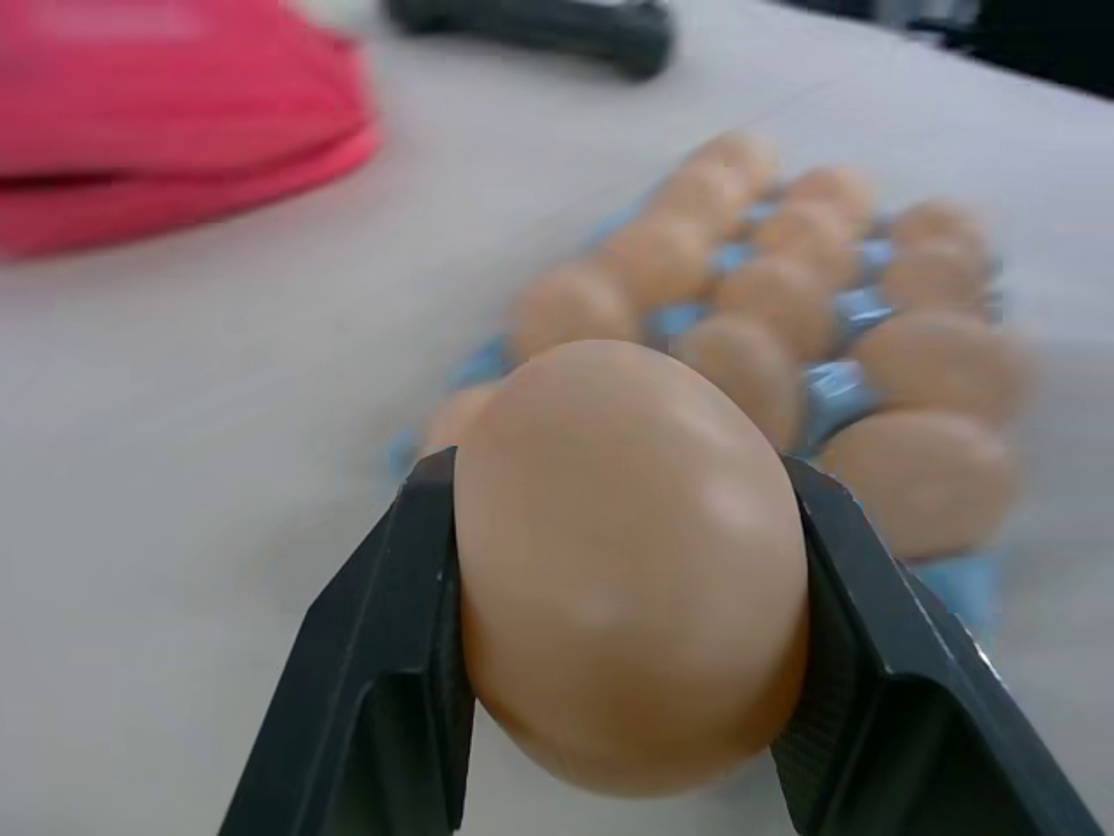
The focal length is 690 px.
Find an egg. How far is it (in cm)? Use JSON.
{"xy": [627, 565], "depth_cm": 6.3}
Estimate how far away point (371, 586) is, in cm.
6.4
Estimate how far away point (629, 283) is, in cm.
22.5
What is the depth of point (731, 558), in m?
0.064
